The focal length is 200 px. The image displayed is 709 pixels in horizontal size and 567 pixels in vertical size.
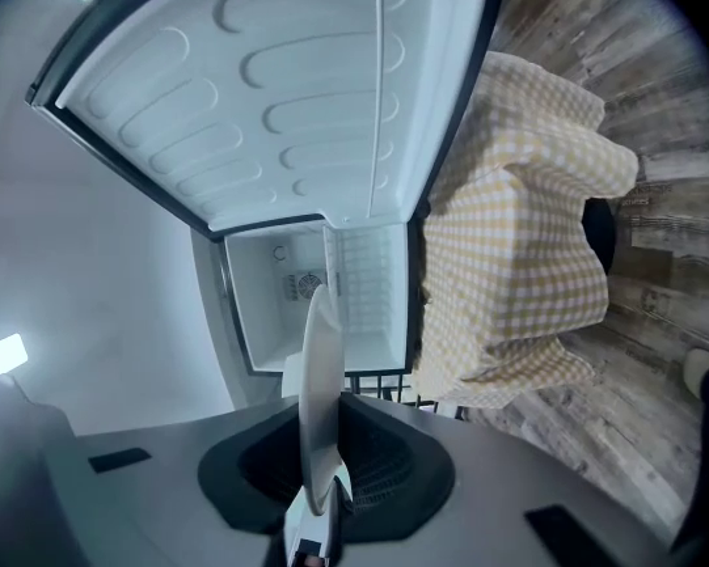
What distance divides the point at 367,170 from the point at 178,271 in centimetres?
182.5

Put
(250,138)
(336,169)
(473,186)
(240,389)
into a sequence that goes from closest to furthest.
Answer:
(250,138), (473,186), (336,169), (240,389)

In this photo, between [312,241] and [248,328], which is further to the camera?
[312,241]

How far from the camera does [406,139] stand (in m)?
0.222

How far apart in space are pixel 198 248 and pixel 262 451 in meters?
1.806

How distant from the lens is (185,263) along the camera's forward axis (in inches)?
51.20

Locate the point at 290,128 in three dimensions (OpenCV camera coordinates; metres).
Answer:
(-0.069, -0.182, 0.194)

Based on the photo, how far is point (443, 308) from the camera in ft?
1.175

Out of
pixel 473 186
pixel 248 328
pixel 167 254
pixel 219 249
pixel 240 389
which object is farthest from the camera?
pixel 240 389

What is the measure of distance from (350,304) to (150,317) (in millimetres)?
2208

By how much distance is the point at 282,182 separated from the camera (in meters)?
0.277

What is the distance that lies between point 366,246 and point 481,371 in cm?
46.1

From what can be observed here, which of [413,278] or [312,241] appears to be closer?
[413,278]

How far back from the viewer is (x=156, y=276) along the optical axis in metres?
1.330

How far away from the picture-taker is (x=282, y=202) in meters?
0.318

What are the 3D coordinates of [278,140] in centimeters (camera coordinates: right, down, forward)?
(-8.8, -17.8, 20.6)

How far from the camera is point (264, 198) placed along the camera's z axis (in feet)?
0.991

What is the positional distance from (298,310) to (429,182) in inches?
21.97

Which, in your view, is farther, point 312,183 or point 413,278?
point 413,278

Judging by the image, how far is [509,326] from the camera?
0.211m

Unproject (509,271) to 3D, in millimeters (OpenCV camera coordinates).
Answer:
(170, -15, 194)

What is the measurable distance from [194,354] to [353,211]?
2029 mm

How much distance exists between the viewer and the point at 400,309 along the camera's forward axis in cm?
49.0
